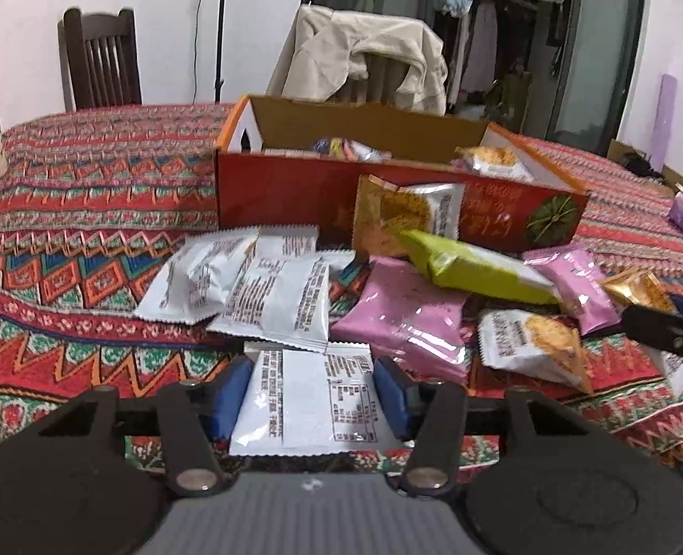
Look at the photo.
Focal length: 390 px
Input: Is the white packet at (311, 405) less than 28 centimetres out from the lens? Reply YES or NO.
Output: YES
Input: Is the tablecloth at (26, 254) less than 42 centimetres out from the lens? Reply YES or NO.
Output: YES
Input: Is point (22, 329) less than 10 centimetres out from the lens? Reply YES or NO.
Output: NO
